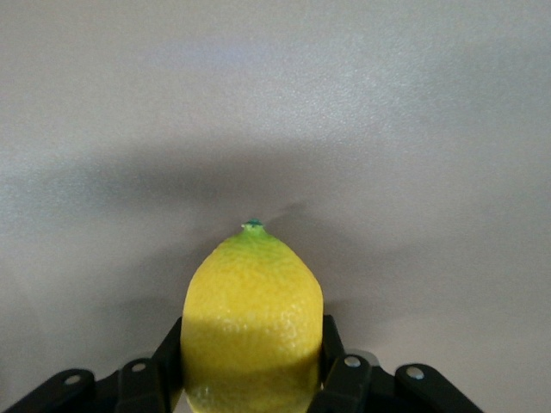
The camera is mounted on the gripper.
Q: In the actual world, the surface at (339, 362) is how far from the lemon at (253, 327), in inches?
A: My estimate is 1.2 inches.
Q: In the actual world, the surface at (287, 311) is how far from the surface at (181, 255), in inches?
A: My estimate is 2.8 inches.
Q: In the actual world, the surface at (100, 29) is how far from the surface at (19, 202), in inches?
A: My estimate is 3.6 inches.
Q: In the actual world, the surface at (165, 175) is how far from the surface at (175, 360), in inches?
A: My estimate is 3.2 inches.
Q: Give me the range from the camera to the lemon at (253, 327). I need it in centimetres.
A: That's 11.7 centimetres.
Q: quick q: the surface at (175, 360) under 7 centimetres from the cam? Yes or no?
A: no
